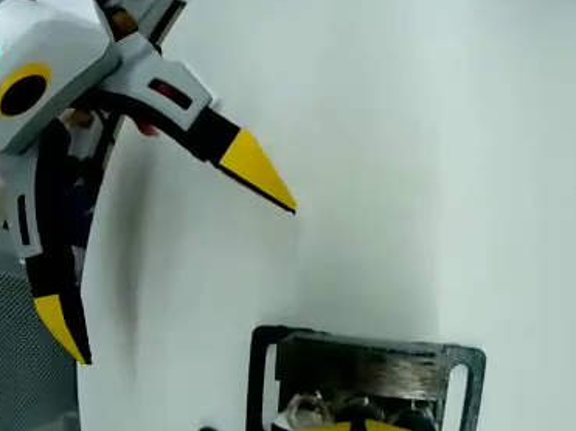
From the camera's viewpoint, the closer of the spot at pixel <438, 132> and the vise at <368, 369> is the vise at <368, 369>.
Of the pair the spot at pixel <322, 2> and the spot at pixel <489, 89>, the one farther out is the spot at pixel <322, 2>.
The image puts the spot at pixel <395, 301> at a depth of 177 millimeters.
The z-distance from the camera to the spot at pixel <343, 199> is 205 millimeters.
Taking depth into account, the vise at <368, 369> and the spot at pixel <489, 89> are 213 millimeters apart.
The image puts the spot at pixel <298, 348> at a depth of 142 millimeters.
